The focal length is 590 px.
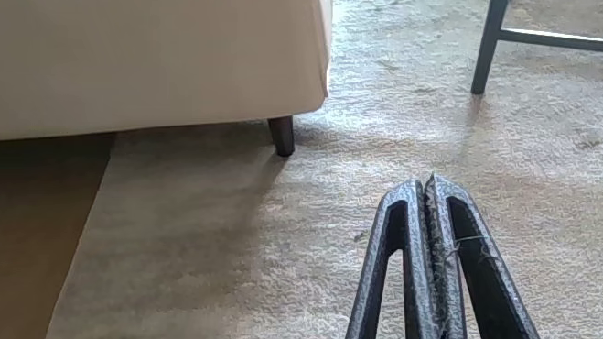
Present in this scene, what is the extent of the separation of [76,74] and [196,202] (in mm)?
272

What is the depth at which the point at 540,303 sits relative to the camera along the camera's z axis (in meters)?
0.793

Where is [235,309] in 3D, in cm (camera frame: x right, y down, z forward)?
(-9.6, 20.8, 87.8)

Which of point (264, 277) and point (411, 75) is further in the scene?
point (411, 75)

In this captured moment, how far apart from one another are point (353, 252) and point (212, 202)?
274 millimetres

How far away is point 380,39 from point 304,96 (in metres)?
0.445

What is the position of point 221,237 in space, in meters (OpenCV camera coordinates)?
(-0.127, 0.113, 0.979)

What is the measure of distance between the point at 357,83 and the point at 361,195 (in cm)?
30.3

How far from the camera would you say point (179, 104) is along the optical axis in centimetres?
95.0

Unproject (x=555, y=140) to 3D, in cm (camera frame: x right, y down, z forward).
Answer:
(45.3, -5.2, 101.4)

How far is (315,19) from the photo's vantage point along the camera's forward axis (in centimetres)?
85.4

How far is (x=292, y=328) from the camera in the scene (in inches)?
32.99

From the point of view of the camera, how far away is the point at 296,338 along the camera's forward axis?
2.706 feet

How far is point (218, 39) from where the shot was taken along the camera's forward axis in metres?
0.867

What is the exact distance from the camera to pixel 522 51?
120.5 cm

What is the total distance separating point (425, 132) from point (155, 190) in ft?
1.624

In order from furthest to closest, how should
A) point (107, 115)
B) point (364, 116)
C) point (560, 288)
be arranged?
point (364, 116), point (107, 115), point (560, 288)

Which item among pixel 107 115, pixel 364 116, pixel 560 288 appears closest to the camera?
pixel 560 288

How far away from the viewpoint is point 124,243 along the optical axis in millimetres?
1007

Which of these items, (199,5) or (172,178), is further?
(172,178)

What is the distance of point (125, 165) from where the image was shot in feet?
3.736

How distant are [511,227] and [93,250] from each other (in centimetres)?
67.6
